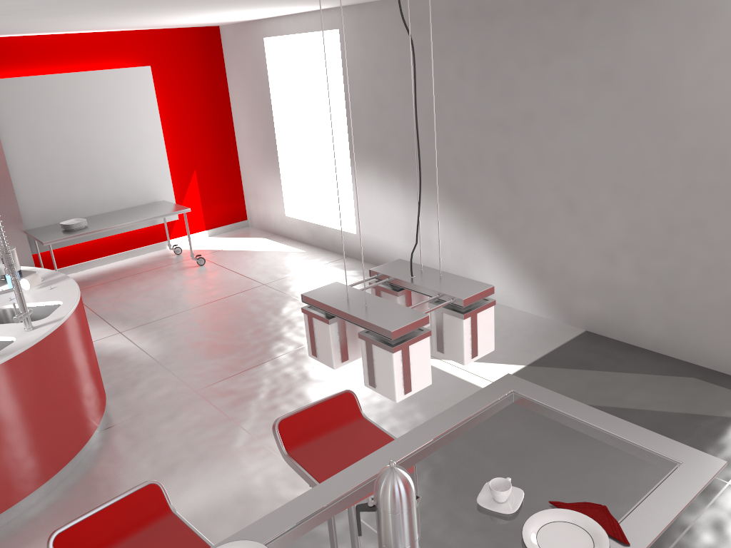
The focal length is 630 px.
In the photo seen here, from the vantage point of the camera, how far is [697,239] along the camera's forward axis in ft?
13.5

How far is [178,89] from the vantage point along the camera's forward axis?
7.75 m

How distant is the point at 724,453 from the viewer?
3443 mm

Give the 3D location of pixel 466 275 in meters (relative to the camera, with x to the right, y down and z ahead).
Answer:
(0.93, 0.01, 5.81)

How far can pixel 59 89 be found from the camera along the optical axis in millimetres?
6627

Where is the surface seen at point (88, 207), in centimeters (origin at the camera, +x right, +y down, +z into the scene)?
(-309, -75, 707)

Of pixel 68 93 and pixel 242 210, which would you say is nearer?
pixel 68 93

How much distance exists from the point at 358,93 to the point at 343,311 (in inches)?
209

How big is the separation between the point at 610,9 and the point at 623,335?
90.1 inches

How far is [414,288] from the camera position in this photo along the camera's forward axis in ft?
4.65

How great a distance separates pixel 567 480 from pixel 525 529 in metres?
0.26

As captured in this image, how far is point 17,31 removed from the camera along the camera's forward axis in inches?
231

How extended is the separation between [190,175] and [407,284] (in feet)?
23.5

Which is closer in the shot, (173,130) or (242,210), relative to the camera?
(173,130)

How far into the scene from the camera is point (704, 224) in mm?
4048

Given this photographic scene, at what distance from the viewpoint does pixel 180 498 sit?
11.3ft

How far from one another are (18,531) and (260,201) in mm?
5562

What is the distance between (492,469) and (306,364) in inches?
118

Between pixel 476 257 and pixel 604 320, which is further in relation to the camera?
pixel 476 257

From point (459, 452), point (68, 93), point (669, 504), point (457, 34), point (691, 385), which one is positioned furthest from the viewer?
point (68, 93)

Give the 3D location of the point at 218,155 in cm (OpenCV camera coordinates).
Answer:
(-192, -155, 827)

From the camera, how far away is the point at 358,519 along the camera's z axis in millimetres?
1576

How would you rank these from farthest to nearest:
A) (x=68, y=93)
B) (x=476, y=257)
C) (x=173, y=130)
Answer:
(x=173, y=130), (x=68, y=93), (x=476, y=257)
